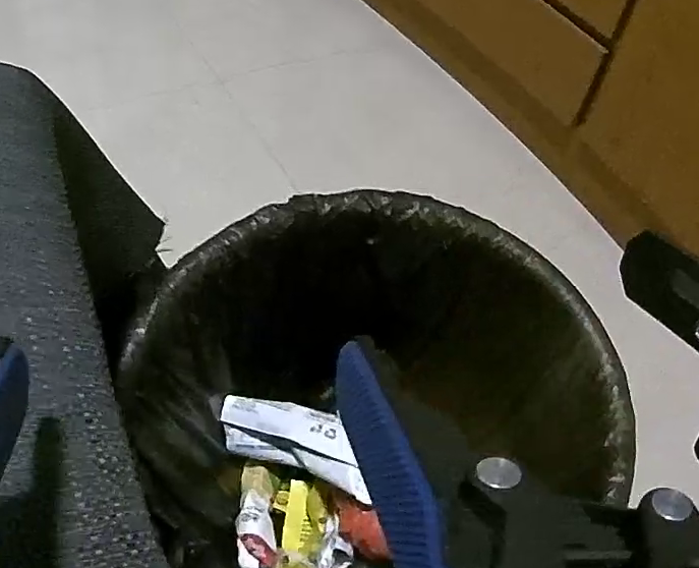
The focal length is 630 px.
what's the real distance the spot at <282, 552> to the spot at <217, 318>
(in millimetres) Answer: 127 mm.
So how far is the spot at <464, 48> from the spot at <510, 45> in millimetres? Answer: 133 mm.
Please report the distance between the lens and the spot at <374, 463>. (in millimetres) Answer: 101 mm.
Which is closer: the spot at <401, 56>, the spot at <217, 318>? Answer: The spot at <217, 318>.
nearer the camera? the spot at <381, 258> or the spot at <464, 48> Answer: The spot at <381, 258>.
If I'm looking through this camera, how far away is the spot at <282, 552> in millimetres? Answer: 303 mm.
